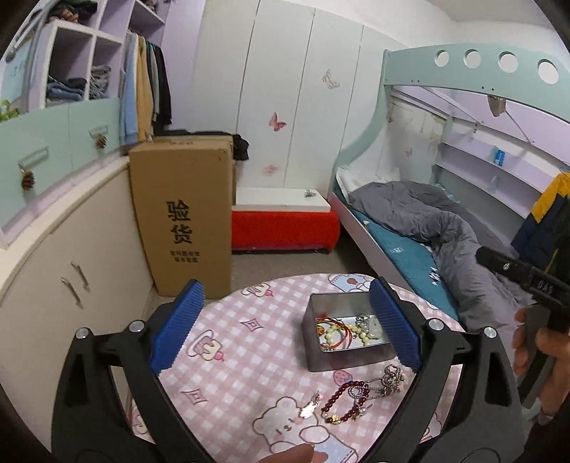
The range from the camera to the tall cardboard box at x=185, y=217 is 34.5 inches.
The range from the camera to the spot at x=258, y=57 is 45.3 inches.
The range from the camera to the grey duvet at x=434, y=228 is 40.3 inches.
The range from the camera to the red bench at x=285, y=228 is 56.1 inches.
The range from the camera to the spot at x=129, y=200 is 30.1 inches.
